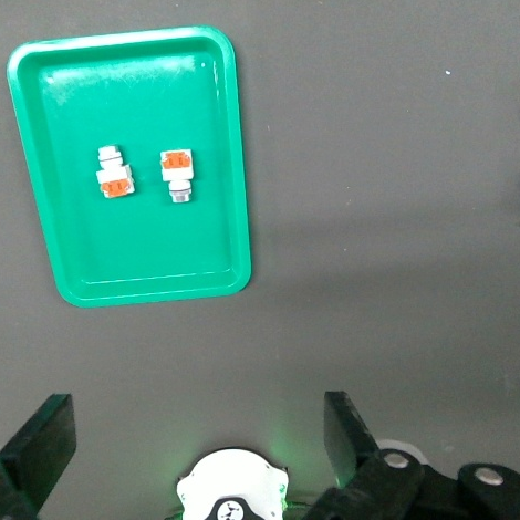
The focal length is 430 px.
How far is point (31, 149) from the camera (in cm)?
52.1
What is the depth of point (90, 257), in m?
0.595
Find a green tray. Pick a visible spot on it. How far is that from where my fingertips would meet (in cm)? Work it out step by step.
Where the fingertips would meet: pixel (201, 421), depth ~ 16.4 cm
Green tray: pixel (149, 93), depth ~ 52.8 cm
Ahead = object depth - fingertip depth = 52.8 - 16.4 = 36.4 cm
Right of the fingertips ~ -8.6 cm
Down from the fingertips ~ -26.7 cm
Total distance = sqrt(ahead**2 + right**2 + down**2) = sqrt(36.4**2 + (-8.6)**2 + (-26.7)**2) = 46.0 cm
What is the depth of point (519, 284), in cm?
62.1
